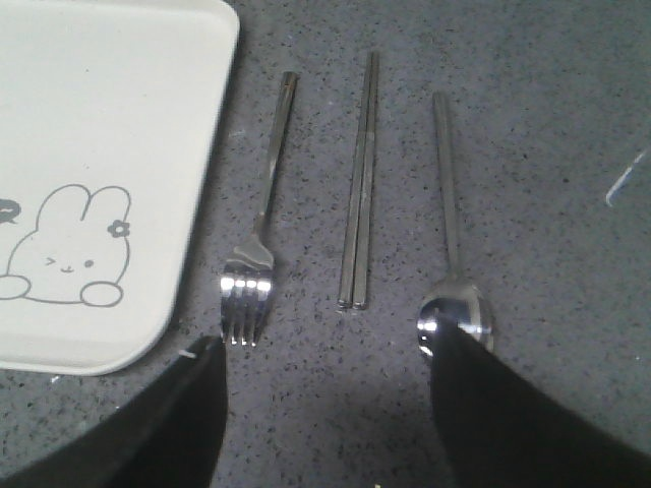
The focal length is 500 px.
- the surface at (39,109) / the surface at (382,98) distance: 216 mm.
- the surface at (234,456) / the surface at (306,177) distance: 152 mm.
- the surface at (169,36) / the surface at (591,412) distance: 338 mm.
- far object the surface at (234,456) vs the surface at (306,177): The surface at (306,177).
